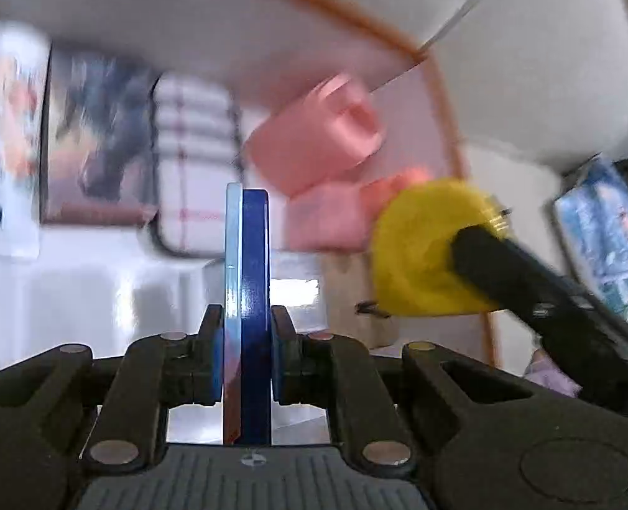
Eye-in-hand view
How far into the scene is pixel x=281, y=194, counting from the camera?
approx. 288 millimeters
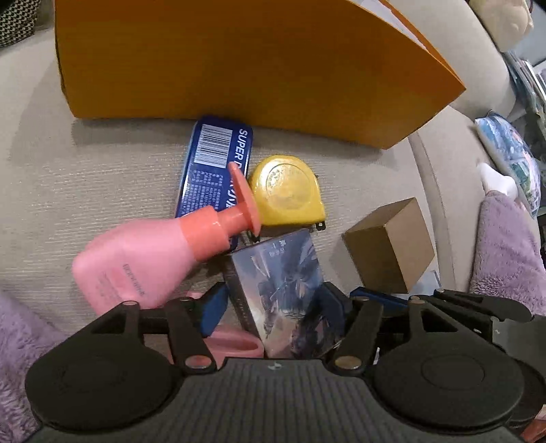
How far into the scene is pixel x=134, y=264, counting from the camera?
approx. 103 millimeters
